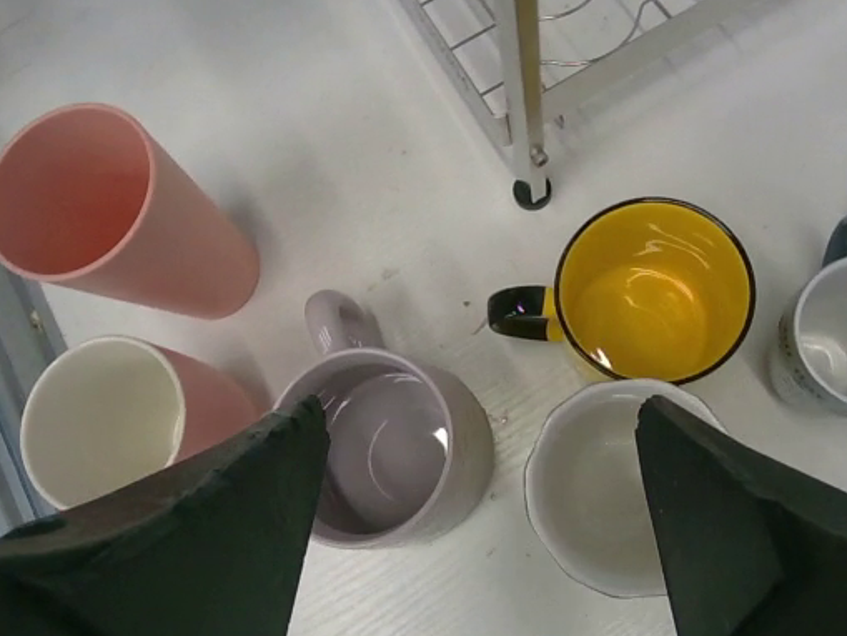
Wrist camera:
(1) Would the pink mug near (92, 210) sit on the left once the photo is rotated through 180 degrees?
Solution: no
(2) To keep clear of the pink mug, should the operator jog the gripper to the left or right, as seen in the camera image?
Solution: right
